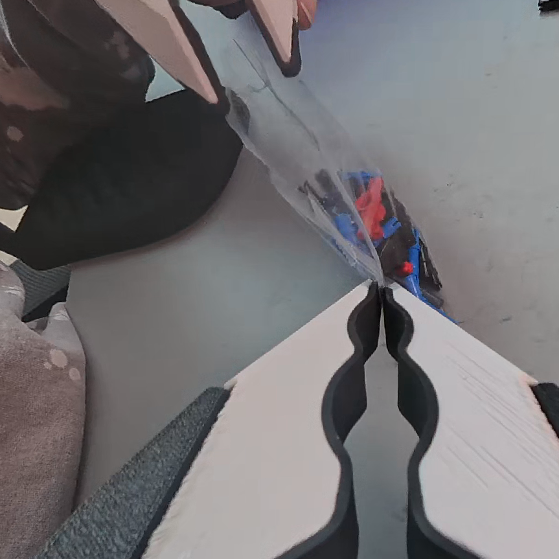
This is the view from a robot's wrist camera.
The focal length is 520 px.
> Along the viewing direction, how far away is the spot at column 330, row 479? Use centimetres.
7.5 cm
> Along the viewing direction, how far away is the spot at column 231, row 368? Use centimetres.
24.5 cm
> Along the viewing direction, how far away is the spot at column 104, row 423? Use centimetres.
27.1 cm
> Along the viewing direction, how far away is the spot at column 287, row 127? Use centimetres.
16.4 cm
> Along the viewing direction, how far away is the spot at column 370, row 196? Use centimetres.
16.7 cm
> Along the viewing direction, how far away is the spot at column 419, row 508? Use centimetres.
6.7 cm
